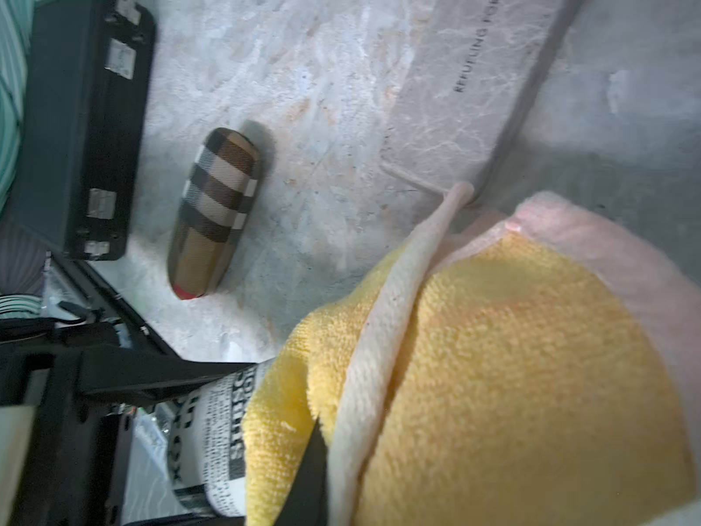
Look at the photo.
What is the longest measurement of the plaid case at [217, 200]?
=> 6.2 in
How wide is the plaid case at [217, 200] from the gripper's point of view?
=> 2.3 in
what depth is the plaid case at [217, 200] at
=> 10.4 in
